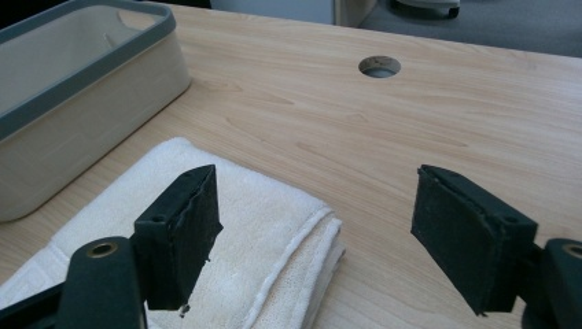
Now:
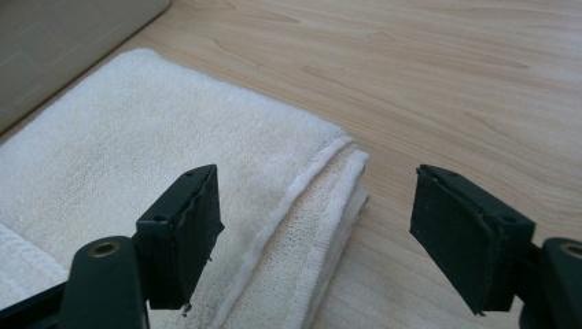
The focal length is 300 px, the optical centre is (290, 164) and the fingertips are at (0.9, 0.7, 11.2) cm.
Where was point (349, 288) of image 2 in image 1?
[331, 320]
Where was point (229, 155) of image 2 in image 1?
[245, 222]
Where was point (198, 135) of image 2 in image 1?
[222, 207]
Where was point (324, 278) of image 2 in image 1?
[312, 312]
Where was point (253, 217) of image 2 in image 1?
[262, 267]
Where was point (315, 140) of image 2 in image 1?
[304, 212]
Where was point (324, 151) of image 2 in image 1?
[310, 220]
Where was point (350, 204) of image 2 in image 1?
[330, 257]
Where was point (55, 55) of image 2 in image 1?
[102, 133]
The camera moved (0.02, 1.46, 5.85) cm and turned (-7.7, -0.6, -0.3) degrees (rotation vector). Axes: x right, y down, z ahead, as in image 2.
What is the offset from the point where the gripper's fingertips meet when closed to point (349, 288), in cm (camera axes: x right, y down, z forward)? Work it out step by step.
In image 1: (331, 320)
Lens distortion: small
Without the rotation = (331, 320) rotated by (7.7, 0.6, 0.3) degrees = (331, 272)
Parallax in x = 331 - 349 = -18 px
Pixels from centre = 331 - 290 = 41 px
Depth = (focal length * move right - pixels from centre * move ahead) / parallax = (300 * 0.02 - 41 * 5.85) / (-18) = (6 - 239.85) / (-18) = -233.85 / (-18) = 13.0 cm
Right of the camera = (x - centre x) * depth / focal length = (349 - 290) * 13.0 / 300 = 2.6 cm
Down from the camera = (y - centre y) * depth / focal length = (288 - 164) * 13.0 / 300 = 5.4 cm
From the fingertips = (right, down, depth) - fingertips = (2.6, 5.4, 13.0) - (0.9, 0.7, 11.2) = (1.7, 4.7, 1.8) cm
Would closing now pinch that exact spot? no
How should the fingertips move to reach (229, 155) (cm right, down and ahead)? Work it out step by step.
In image 1: (245, 222)
Lens distortion: small
Without the rotation = (245, 222) rotated by (7.7, 0.6, 0.3) degrees = (249, 181)
Parallax in y = 181 - 155 = 26 px
Pixels from centre = 181 - 164 = 17 px
Depth = (focal length * move down - pixels from centre * move ahead) / parallax = (300 * 1.46 - 17 * 5.85) / 26 = (438 - 99.45) / 26 = 338.55 / 26 = 13.0 cm
Right of the camera = (x - centre x) * depth / focal length = (229 - 290) * 13.0 / 300 = -2.6 cm
Down from the camera = (y - centre y) * depth / focal length = (155 - 164) * 13.0 / 300 = -0.4 cm
From the fingertips = (right, down, depth) - fingertips = (-2.6, -0.4, 13.0) - (0.9, 0.7, 11.2) = (-3.5, -1.1, 1.8) cm
Would closing now pinch that exact spot? no
